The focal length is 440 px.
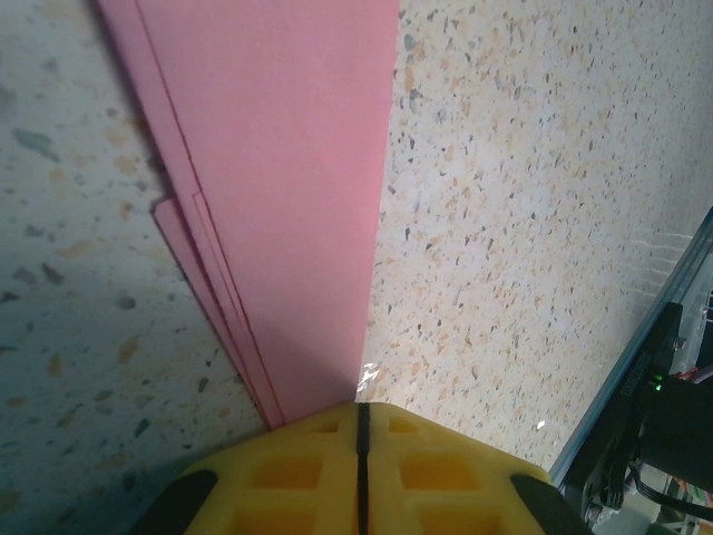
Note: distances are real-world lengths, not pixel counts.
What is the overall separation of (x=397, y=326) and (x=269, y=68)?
60 millimetres

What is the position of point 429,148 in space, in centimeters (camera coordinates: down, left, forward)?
(-2.5, -1.6, 9.4)

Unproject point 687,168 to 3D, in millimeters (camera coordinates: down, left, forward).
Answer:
(-66, -223, 289)

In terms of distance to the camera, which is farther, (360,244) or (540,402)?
(540,402)

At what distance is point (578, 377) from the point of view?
21.5cm

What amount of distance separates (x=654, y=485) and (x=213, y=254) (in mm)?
391

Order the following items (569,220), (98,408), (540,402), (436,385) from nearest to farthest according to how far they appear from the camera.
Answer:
(98,408), (436,385), (569,220), (540,402)

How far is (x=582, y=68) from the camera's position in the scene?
139mm

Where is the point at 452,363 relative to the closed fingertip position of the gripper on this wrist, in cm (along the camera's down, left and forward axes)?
(-0.7, -2.6, 2.9)

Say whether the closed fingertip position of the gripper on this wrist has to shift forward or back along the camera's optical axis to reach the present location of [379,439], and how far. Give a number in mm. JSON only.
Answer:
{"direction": "back", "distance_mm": 21}

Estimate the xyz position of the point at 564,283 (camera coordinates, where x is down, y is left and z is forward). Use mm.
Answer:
(7, -82, 171)

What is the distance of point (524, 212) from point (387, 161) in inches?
2.56

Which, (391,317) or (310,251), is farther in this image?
(391,317)

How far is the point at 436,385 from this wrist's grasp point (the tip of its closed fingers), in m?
0.03

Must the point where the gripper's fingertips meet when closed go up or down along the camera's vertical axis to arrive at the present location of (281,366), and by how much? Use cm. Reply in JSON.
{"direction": "up", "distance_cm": 1.7}

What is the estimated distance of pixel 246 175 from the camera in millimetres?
64

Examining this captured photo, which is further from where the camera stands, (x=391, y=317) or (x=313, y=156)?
(x=391, y=317)

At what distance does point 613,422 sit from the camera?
0.27 m

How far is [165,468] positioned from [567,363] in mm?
182

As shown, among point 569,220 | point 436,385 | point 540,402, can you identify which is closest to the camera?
point 436,385

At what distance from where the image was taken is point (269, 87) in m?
0.06

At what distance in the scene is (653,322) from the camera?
12.87 inches

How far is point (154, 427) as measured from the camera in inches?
2.49

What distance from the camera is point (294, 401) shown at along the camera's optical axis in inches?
3.15

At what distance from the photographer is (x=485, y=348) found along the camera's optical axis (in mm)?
134

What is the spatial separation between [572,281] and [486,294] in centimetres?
7.1

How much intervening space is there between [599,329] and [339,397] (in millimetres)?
185
